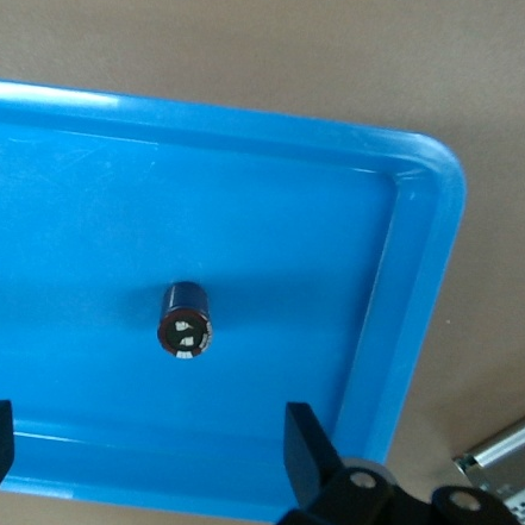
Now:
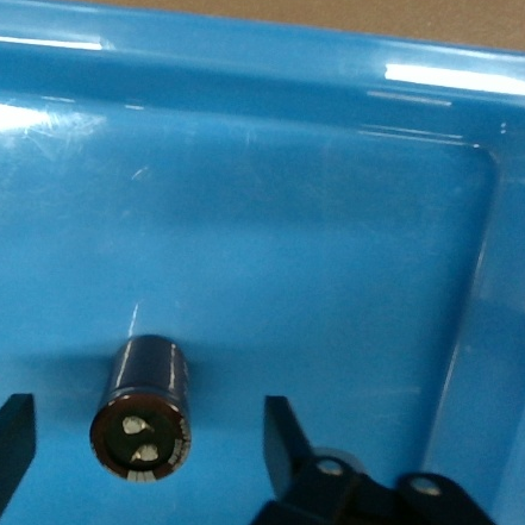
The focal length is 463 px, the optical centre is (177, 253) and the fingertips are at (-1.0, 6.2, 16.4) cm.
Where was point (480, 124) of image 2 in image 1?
[387, 165]
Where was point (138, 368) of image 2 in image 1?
[181, 297]
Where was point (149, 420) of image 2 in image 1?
[189, 323]
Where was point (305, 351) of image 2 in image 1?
[280, 286]
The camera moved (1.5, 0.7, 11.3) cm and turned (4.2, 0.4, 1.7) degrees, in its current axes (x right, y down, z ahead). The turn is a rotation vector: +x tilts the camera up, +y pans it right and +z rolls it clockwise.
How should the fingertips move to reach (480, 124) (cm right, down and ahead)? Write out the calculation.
Match in image 1: (387, 165)
Lens distortion: small
Without the rotation = (387, 165) rotated by (-4.2, -0.4, -1.7) degrees = (379, 194)
Shift in x = 379 − 480 = -101 px
Pixels from centre = 379 − 177 = 202 px
Depth = (focal length × move right − pixels from centre × move ahead) / shift = (463 × 1.5 − 202 × 11.3) / (-101) = (694.5 − 2282.6) / (-101) = -1588.1 / (-101) = 15.7 cm
Right of the camera = (x − centre x) × depth / focal length = (480 − 177) × 15.7 / 463 = 10.3 cm
Down from the camera = (y − centre y) × depth / focal length = (124 − 253) × 15.7 / 463 = -4.4 cm
Offset = (right, down, depth) − fingertips = (10.3, -4.4, 15.7) − (-1.0, 6.2, 16.4) = (11.3, -10.6, -0.7) cm
Would the fingertips close on that exact spot? no
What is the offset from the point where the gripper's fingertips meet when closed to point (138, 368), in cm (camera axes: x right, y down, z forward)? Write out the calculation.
Match in image 1: (181, 297)
Lens distortion: small
Without the rotation = (181, 297) rotated by (-4.2, -0.4, -1.7) degrees = (180, 331)
Shift in x = 180 − 138 = 42 px
Pixels from centre = 180 − 177 = 3 px
Depth = (focal length × move right − pixels from centre × move ahead) / shift = (463 × 1.5 − 3 × 11.3) / 42 = (694.5 − 33.9) / 42 = 660.6 / 42 = 15.7 cm
Right of the camera = (x − centre x) × depth / focal length = (138 − 177) × 15.7 / 463 = -1.3 cm
Down from the camera = (y − centre y) × depth / focal length = (368 − 253) × 15.7 / 463 = 3.9 cm
Offset = (right, down, depth) − fingertips = (-1.3, 3.9, 15.7) − (-1.0, 6.2, 16.4) = (-0.3, -2.3, -0.7) cm
Would the fingertips close on that exact spot? no
